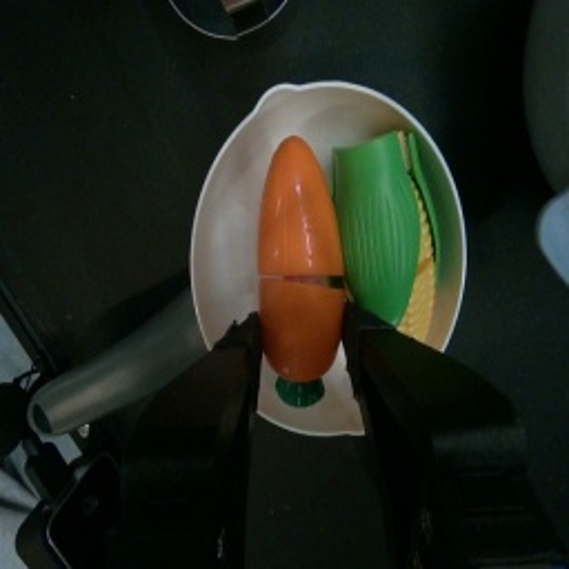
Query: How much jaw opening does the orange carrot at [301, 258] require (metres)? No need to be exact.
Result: 0.03 m
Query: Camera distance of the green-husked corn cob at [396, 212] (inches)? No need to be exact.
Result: 5 in
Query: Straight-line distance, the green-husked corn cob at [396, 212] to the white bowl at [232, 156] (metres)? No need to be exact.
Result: 0.07 m
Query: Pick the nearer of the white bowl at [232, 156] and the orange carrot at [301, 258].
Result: the orange carrot
